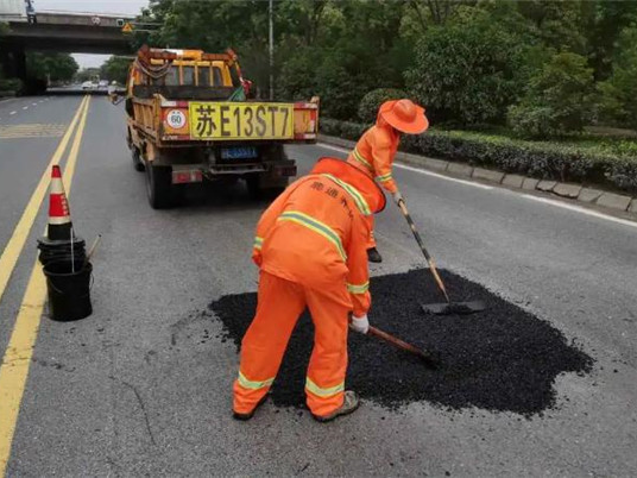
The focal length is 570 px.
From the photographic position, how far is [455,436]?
109 inches

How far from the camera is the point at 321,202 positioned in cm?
262

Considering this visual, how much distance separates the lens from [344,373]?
2.90 metres

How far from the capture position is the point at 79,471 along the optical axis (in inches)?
97.9

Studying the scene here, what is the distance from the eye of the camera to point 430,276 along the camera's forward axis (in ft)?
16.0

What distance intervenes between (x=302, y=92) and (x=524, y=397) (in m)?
16.6

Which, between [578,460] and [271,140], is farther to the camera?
[271,140]

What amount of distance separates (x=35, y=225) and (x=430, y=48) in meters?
8.88

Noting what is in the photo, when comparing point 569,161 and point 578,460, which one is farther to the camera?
point 569,161

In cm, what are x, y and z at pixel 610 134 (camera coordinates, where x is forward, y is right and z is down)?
(1123, 570, -203)

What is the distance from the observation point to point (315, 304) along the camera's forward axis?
2.68 m

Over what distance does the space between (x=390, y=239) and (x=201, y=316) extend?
265 cm

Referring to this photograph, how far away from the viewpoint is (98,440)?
2.69 meters

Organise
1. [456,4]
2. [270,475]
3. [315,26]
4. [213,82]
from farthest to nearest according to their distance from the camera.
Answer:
[315,26] > [456,4] > [213,82] > [270,475]

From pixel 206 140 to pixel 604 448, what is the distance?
5184 millimetres

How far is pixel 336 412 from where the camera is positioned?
2891mm

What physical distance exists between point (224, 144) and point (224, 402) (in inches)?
172

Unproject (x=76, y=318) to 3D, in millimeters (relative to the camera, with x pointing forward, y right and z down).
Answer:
(3967, -1700, 555)

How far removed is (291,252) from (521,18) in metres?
15.4

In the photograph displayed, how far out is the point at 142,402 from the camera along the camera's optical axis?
301 cm

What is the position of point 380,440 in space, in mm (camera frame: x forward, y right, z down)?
(2744, 300, 970)

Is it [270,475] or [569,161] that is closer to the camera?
[270,475]

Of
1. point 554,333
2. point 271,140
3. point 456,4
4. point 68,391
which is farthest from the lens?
point 456,4
